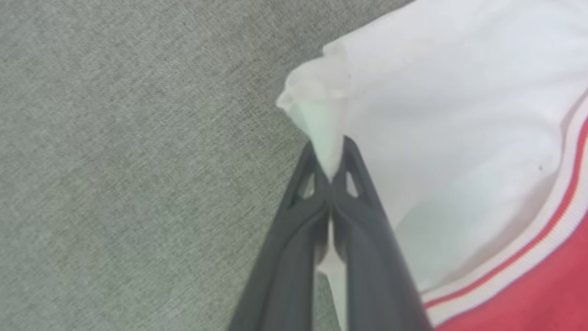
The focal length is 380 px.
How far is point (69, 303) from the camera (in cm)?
14.6
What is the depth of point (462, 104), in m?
0.138
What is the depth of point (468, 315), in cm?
13.7
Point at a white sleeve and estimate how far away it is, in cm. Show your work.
Location: (471, 79)
Edge pixels: (415, 0), (553, 175)
Size in the image = sqrt((553 - 415)**2 + (175 - 0)**2) = 223 px
Physical size ~ 8.2 cm
Depth = focal length * physical size / size in the image = 380 * 8.2 / 223 = 14.0 cm
